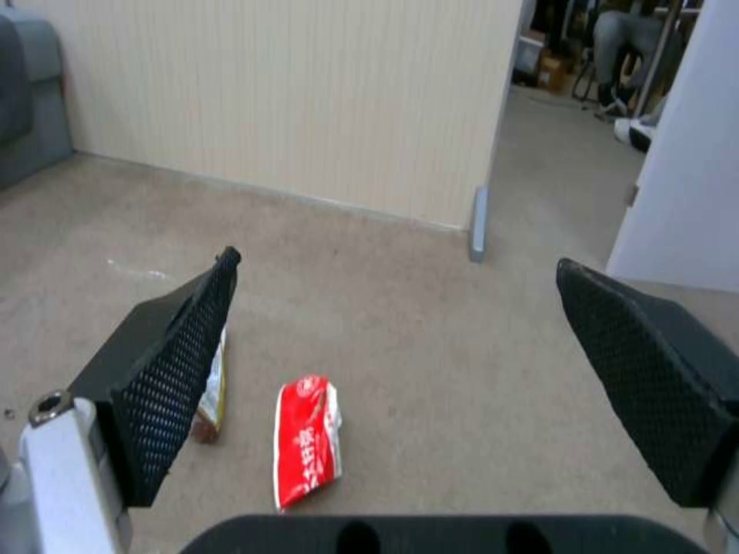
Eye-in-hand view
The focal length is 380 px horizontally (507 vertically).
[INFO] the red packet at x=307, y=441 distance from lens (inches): 19.9
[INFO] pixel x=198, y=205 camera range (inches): 40.2
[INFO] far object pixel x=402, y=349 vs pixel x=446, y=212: pixel x=446, y=212
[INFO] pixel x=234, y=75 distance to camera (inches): 40.4
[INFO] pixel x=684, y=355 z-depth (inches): 3.0
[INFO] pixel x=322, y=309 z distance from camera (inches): 30.6
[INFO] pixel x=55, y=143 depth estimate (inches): 42.1
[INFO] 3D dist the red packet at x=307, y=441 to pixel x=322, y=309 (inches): 11.7
